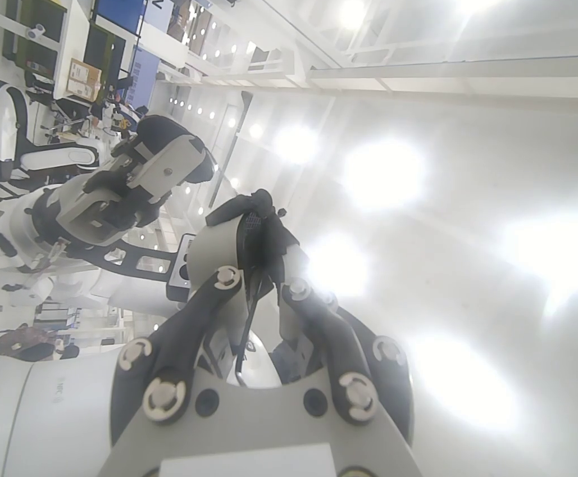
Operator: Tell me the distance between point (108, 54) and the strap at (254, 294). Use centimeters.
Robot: 326.4 centimeters or so.
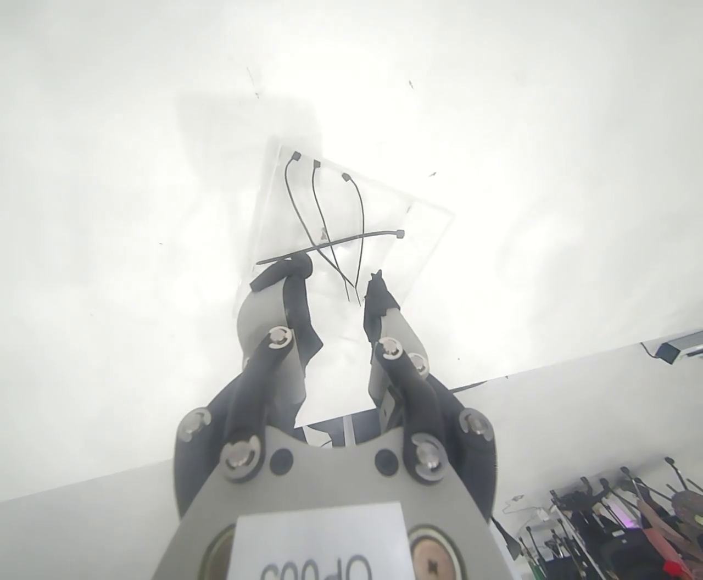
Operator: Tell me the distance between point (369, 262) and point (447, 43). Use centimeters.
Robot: 11.9 centimeters or so.
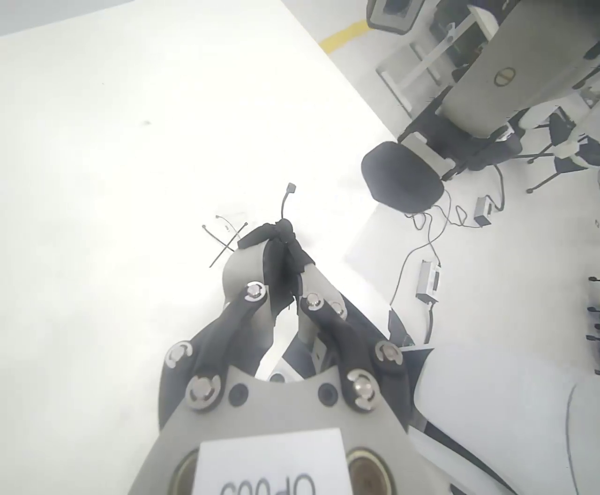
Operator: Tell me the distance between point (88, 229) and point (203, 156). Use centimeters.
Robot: 19.8 centimeters or so.
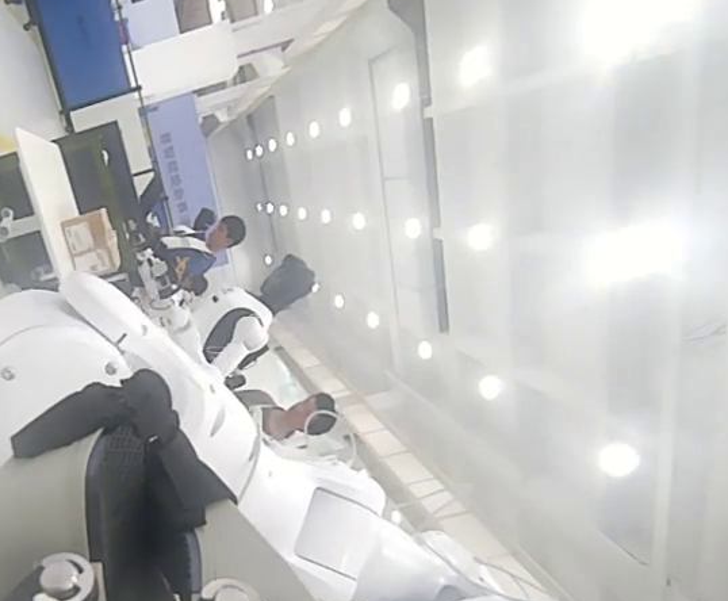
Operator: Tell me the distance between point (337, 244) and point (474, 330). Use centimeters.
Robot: 197.8 centimeters or so.
